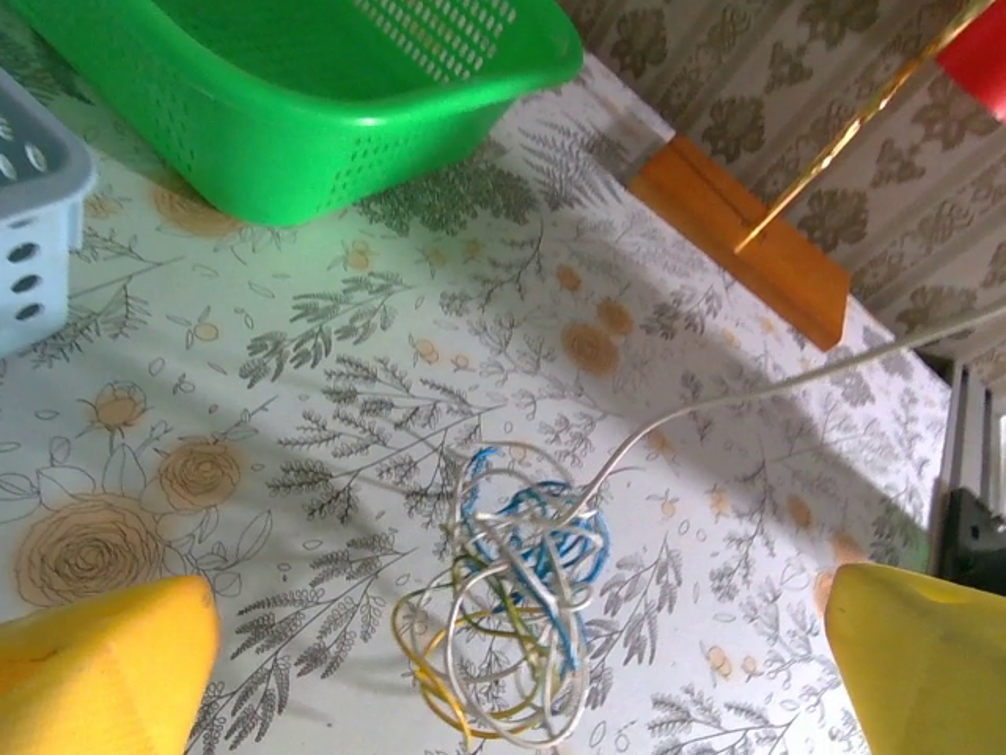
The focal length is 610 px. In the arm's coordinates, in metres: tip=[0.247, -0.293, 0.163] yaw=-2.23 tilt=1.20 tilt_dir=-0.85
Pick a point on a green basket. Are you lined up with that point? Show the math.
Green basket: pixel (294, 109)
Spot straight below the gripper: (318, 753)
Gap right in the image ≈ -0.065 m
Gap up in the image ≈ 0.172 m
Image right, in the arm's axes = (cos(yaw), sin(yaw)) = (cos(-2.23), sin(-2.23)) = (-0.612, -0.790)
Image up, in the arm's axes = (-sin(yaw), cos(yaw)) = (0.790, -0.612)
Move = gap right * image right + gap up * image up = -0.065 * (-0.612, -0.790) + 0.172 * (0.790, -0.612) = (0.176, -0.054) m
Target = tip + move = (0.247, -0.293) + (0.176, -0.054) = (0.423, -0.347) m
Distance to move = sqrt(0.176^2 + (-0.054)^2) = 0.184 m
Lined up (within 0.02 m)? 0.184 >= 0.02, so no
